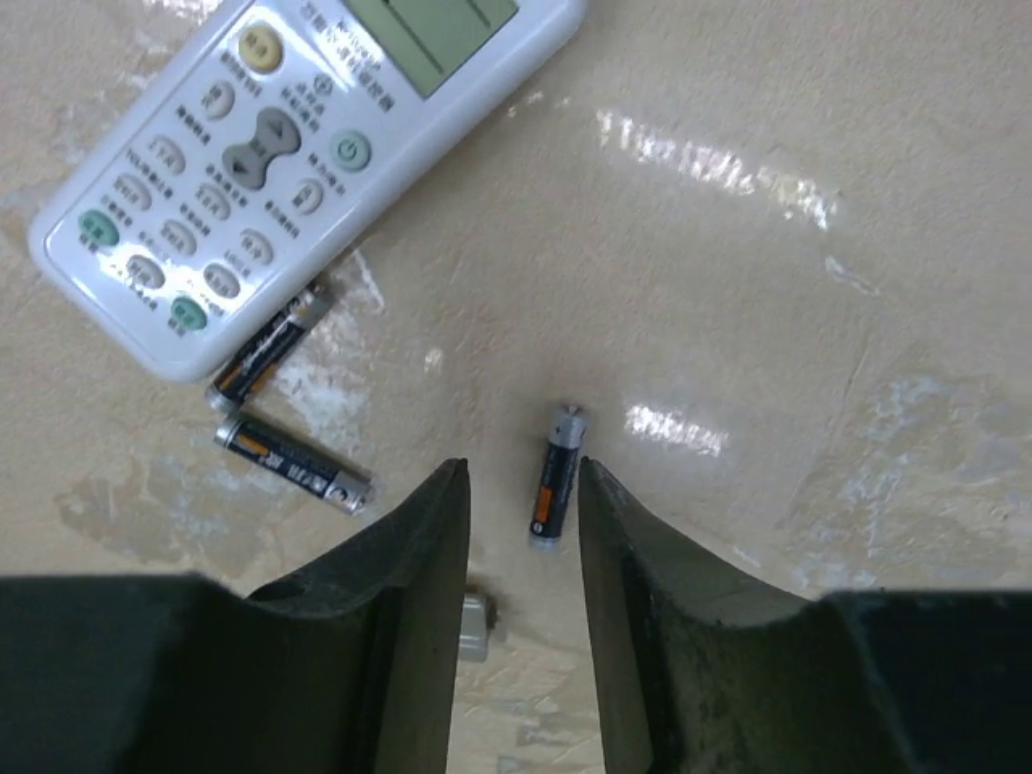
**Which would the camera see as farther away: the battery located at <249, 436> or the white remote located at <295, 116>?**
The battery.

